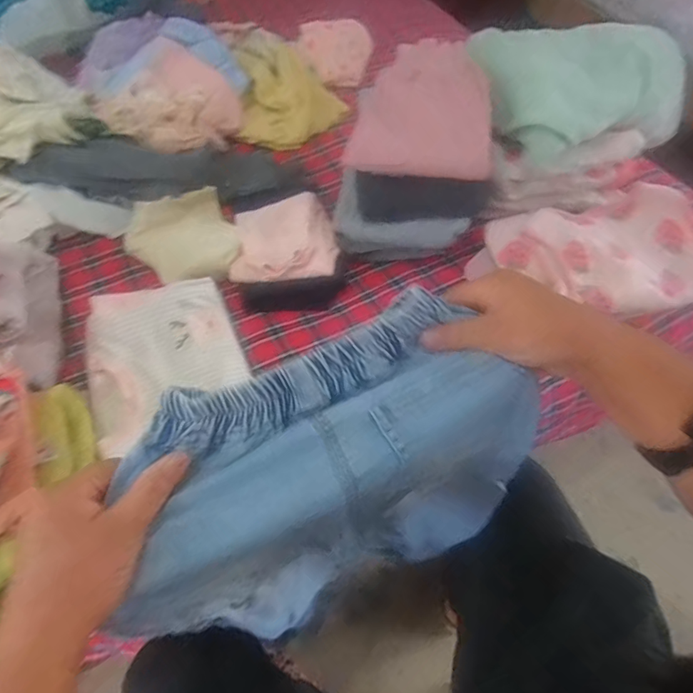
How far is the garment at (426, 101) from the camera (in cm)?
65.1
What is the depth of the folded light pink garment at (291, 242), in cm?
69.4
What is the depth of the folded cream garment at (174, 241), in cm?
71.8
